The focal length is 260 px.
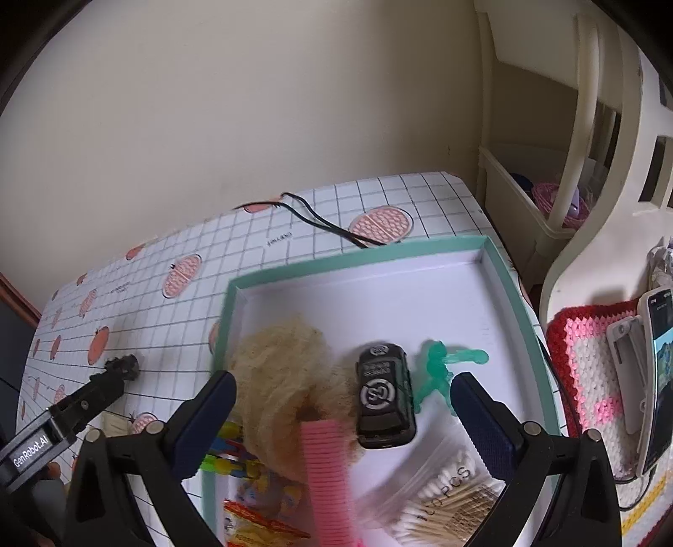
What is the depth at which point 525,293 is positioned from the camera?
0.187 meters

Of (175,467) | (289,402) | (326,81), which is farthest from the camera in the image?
(326,81)

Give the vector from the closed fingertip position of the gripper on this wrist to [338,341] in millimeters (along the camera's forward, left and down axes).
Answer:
(65, 4, -3)

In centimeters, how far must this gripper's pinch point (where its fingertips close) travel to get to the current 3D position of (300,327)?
4.4

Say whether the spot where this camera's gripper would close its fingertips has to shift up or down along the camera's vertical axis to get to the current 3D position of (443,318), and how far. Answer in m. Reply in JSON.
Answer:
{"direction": "up", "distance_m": 0.020}

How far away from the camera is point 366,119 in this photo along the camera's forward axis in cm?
30.8

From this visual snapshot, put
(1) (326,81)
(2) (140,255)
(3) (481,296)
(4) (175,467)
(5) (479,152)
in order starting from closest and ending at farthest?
(4) (175,467)
(3) (481,296)
(1) (326,81)
(5) (479,152)
(2) (140,255)

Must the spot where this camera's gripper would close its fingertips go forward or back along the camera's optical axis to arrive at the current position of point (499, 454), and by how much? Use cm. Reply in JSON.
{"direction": "back", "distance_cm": 6.9}

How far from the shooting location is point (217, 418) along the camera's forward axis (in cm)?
8.2

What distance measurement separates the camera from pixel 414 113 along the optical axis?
0.296 meters

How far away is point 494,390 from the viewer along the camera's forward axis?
149mm

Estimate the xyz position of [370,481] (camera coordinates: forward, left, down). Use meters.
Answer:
(0.134, -0.019, 0.118)

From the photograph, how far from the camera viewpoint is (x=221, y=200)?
0.406 m

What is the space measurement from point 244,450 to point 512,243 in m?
0.400

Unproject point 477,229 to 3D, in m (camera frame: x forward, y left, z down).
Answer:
(0.237, -0.141, -0.071)

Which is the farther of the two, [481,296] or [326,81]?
[326,81]

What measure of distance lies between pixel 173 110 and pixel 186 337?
1.116 ft

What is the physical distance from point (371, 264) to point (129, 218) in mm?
534

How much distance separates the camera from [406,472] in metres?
0.133

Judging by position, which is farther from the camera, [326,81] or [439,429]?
[326,81]

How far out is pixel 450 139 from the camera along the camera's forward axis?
12.75 inches

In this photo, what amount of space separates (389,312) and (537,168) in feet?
1.337

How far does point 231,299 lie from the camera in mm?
214

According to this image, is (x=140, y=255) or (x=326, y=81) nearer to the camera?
(x=326, y=81)

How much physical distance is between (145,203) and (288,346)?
1.563ft

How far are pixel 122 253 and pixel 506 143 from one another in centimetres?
74.2

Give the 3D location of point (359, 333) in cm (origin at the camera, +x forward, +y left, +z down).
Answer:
(19.5, -1.3, 2.7)
